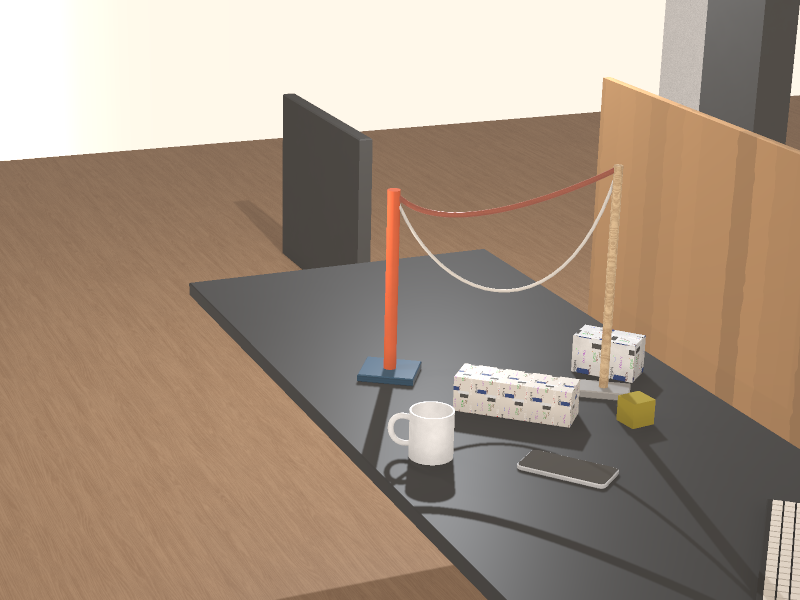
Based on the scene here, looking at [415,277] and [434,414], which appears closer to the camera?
[434,414]

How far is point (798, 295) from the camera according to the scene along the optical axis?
338.9 cm

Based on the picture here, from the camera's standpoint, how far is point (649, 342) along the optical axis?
3.926 metres

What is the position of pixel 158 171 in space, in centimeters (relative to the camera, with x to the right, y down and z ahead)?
(-99.6, -53.0, 700.3)

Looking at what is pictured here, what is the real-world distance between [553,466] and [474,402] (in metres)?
0.265

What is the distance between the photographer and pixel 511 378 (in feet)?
9.970

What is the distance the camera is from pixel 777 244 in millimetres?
3433

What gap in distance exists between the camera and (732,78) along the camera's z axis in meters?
4.288

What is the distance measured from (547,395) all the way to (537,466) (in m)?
0.203

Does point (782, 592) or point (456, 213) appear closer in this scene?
point (782, 592)

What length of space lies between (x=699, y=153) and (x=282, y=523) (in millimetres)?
1312

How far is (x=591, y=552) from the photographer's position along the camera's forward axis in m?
2.563

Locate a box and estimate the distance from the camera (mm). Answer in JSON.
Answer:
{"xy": [516, 395], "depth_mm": 3016}

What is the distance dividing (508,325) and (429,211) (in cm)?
48.1

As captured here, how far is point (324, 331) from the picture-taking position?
3.432 metres

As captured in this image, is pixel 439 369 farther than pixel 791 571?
Yes

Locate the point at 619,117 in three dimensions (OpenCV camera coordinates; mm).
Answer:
(508, -423, 3933)

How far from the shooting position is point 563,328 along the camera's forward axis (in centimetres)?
348.3
